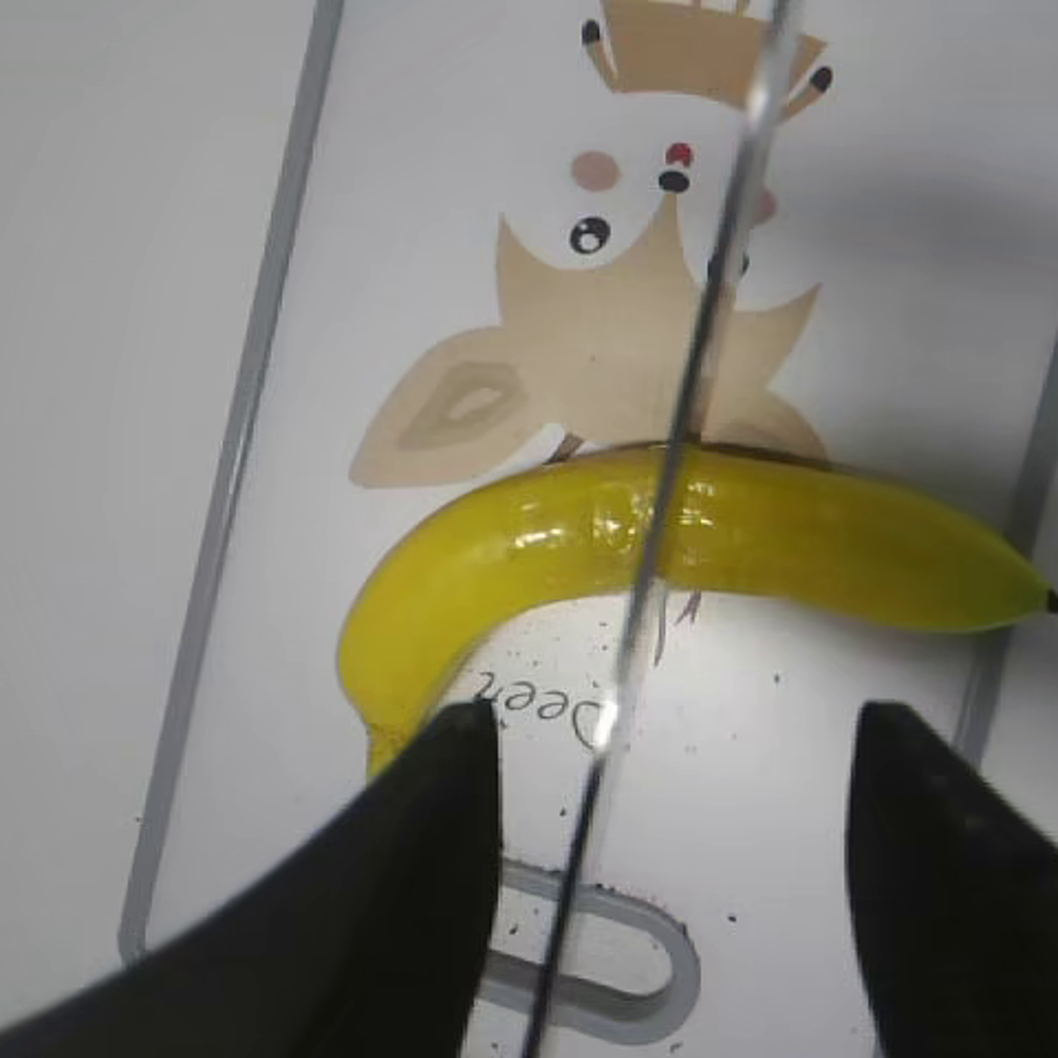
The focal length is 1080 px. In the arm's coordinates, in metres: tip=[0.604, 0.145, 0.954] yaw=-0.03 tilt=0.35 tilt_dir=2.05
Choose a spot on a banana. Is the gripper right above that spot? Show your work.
Banana: at (865, 549)
Spot straight below the gripper: (763, 590)
Error right in the image ≈ 0.024 m
Error up in the image ≈ 0.011 m
Image right, in the arm's axes = (cos(yaw), sin(yaw)) = (cos(-0.03), sin(-0.03)) = (1.000, -0.030)
Image up, in the arm's axes = (-sin(yaw), cos(yaw)) = (0.030, 1.000)
Move = error right · image right + error up · image up = 0.024 · (1.000, -0.030) + 0.011 · (0.030, 1.000) = (0.024, 0.010) m
Goal = tip + move = (0.604, 0.145) + (0.024, 0.010) = (0.628, 0.155) m
Length of the move = √(0.024² + 0.010²) = 0.026 m
Lined up (within 0.02 m)? 0.026 ≥ 0.02, so no
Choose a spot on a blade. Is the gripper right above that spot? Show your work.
Blade: at (776, 49)
Spot straight below the gripper: (763, 590)
Error right in the image ≈ 0.000 m
Error up in the image ≈ 0.135 m
Image right, in the arm's axes = (cos(yaw), sin(yaw)) = (cos(-0.03), sin(-0.03)) = (1.000, -0.030)
Image up, in the arm's axes = (-sin(yaw), cos(yaw)) = (0.030, 1.000)
Move = error right · image right + error up · image up = 0.000 · (1.000, -0.030) + 0.135 · (0.030, 1.000) = (0.004, 0.135) m
Goal = tip + move = (0.604, 0.145) + (0.004, 0.135) = (0.608, 0.280) m
Length of the move = √(0.004² + 0.135²) = 0.135 m
Lined up (within 0.02 m)? 0.135 ≥ 0.02, so no
